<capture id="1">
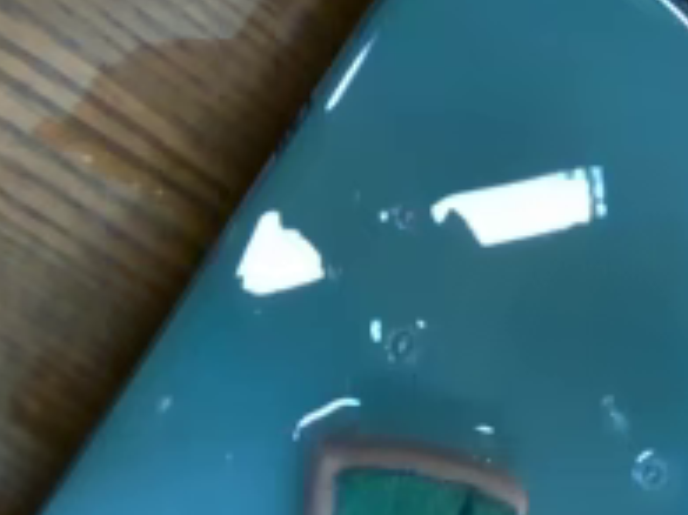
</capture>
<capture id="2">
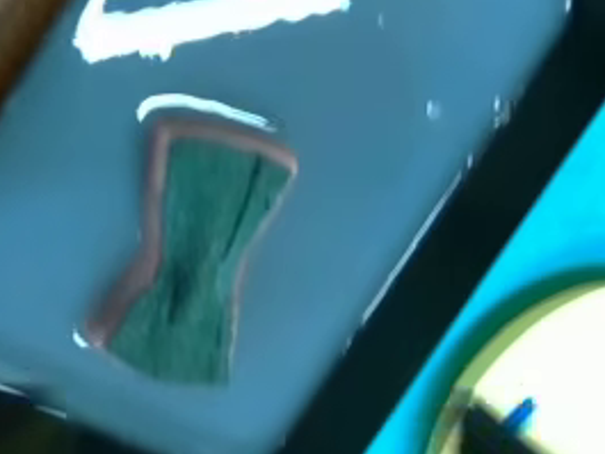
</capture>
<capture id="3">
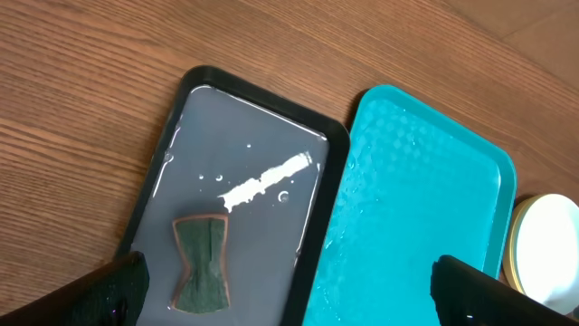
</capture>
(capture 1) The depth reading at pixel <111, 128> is 263 mm.
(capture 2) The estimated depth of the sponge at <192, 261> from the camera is 260 mm.
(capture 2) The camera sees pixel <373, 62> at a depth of 284 mm.
